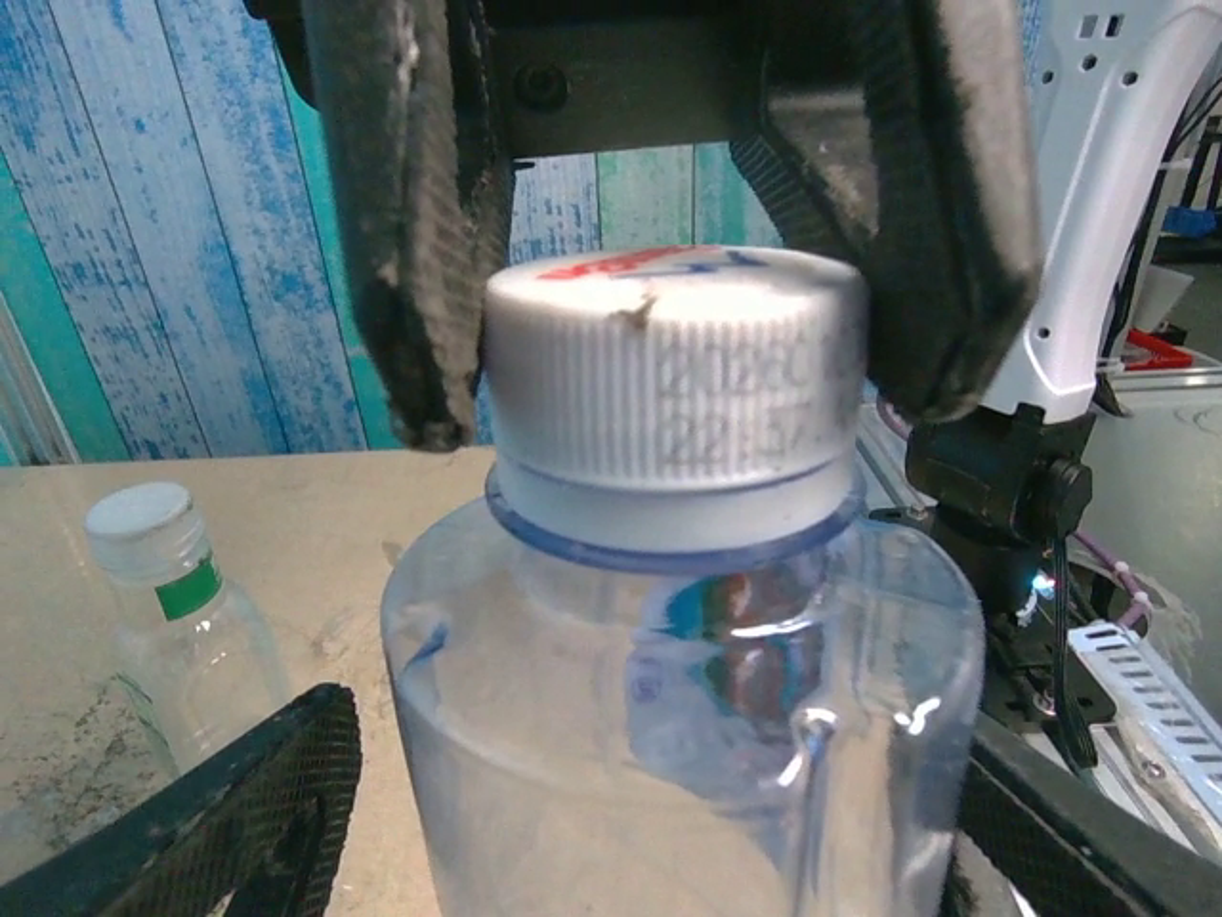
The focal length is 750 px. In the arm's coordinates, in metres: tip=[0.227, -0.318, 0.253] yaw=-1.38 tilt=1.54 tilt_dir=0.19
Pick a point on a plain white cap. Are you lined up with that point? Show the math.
Plain white cap: pixel (138, 512)
Spot straight below the gripper: below the picture
Error right in the picture: about -0.198 m
Error up in the picture: about 0.182 m
Picture right, in the arm's axes = (cos(yaw), sin(yaw)) = (cos(-1.38), sin(-1.38)) = (0.190, -0.982)
Picture up, in the arm's axes = (-sin(yaw), cos(yaw)) = (0.982, 0.190)
Move = error right * picture right + error up * picture up = -0.198 * (0.190, -0.982) + 0.182 * (0.982, 0.190) = (0.141, 0.229) m
New position = tip + move = (0.227, -0.318) + (0.141, 0.229) = (0.368, -0.089) m
Length of the move = sqrt(0.141^2 + 0.229^2) = 0.269 m
Lined up (within 0.02 m)? 0.269 >= 0.02, so no
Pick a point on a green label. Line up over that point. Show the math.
Green label: pixel (163, 593)
Spot straight below the gripper: below the picture
Error right in the picture: about -0.194 m
Error up in the picture: about 0.171 m
Picture right, in the arm's axes = (cos(yaw), sin(yaw)) = (cos(-1.38), sin(-1.38)) = (0.190, -0.982)
Picture up, in the arm's axes = (-sin(yaw), cos(yaw)) = (0.982, 0.190)
Move = error right * picture right + error up * picture up = -0.194 * (0.190, -0.982) + 0.171 * (0.982, 0.190) = (0.131, 0.223) m
New position = tip + move = (0.227, -0.318) + (0.131, 0.223) = (0.358, -0.095) m
Length of the move = sqrt(0.131^2 + 0.223^2) = 0.259 m
Lined up to begin with (within 0.02 m)? 0.259 >= 0.02, so no
